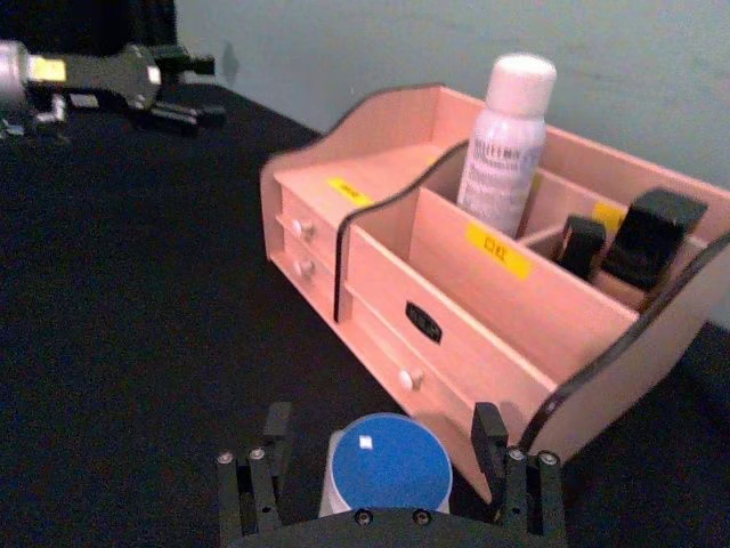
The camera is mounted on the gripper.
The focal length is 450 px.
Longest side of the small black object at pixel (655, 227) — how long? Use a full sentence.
Based on the photo, the length of the small black object at pixel (655, 227) is estimated at 2.0 inches.

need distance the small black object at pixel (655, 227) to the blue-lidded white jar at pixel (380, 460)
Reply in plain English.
Straight-line distance, the small black object at pixel (655, 227) to the blue-lidded white jar at pixel (380, 460): 6.6 inches.

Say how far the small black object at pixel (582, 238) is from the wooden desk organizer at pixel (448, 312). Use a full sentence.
The estimated distance from the wooden desk organizer at pixel (448, 312) to the small black object at pixel (582, 238) is 3.3 inches.

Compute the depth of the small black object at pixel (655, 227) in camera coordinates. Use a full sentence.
Looking through the camera, the small black object at pixel (655, 227) is about 8.3 inches away.

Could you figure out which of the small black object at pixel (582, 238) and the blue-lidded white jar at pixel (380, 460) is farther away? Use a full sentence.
Given the small black object at pixel (582, 238) and the blue-lidded white jar at pixel (380, 460), the farther one from the lens is the small black object.

